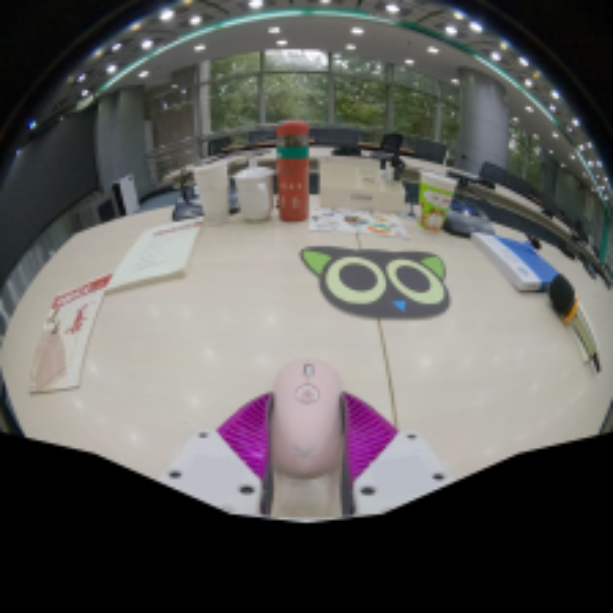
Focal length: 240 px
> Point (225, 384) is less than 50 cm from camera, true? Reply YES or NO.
YES
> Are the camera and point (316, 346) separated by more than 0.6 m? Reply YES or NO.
NO
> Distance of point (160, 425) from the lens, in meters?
0.173 m
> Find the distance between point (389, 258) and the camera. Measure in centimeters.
38.0 cm
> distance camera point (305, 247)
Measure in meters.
0.400 m
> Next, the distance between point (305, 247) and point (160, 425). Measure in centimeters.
34.0 cm
